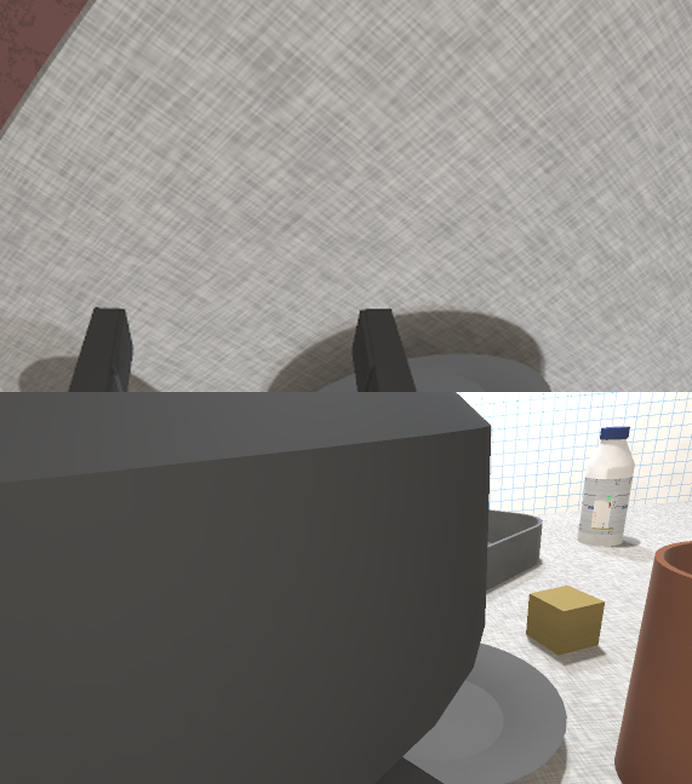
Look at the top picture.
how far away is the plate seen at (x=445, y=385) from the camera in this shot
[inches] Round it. 12
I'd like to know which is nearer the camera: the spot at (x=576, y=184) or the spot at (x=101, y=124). spot at (x=101, y=124)
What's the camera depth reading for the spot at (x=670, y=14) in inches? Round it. 7
